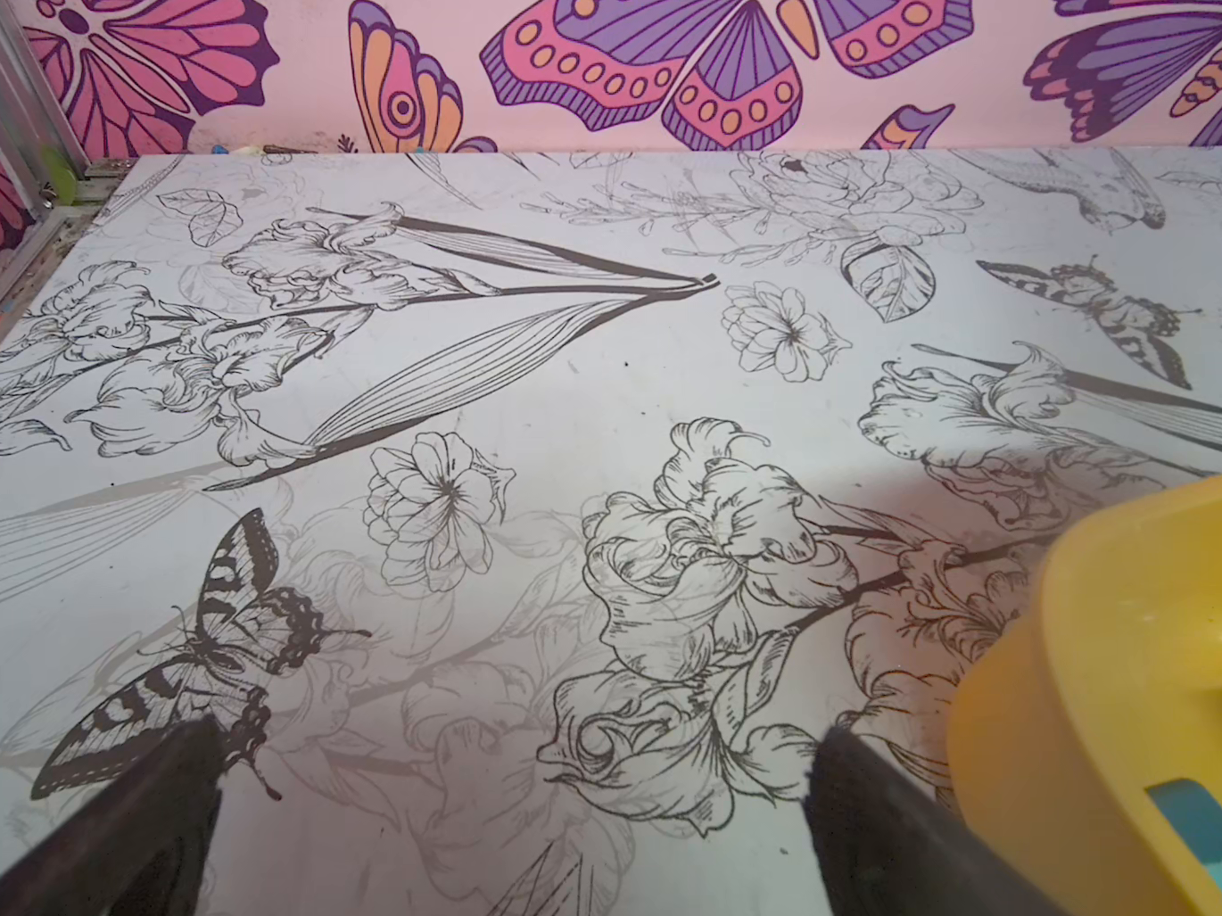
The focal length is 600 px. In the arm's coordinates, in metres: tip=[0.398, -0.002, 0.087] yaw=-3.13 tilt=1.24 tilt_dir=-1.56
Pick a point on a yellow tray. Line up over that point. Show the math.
Yellow tray: at (1201, 655)
Where the gripper would land: (528, 869)
Gap right in the picture ~ 0.205 m
Gap up in the picture ~ 0.049 m
Picture right, in the arm's axes = (cos(yaw), sin(yaw)) = (cos(-3.13), sin(-3.13)) = (-1.000, -0.012)
Picture up, in the arm's axes = (-sin(yaw), cos(yaw)) = (0.012, -1.000)
Move = gap right * picture right + gap up * picture up = 0.205 * (-1.000, -0.012) + 0.049 * (0.012, -1.000) = (-0.204, -0.051) m
Goal = tip + move = (0.398, -0.002) + (-0.204, -0.051) = (0.194, -0.053) m
Length of the move = sqrt((-0.204)**2 + (-0.051)**2) = 0.210 m
Lined up already (within 0.02 m)? 0.210 >= 0.02, so no
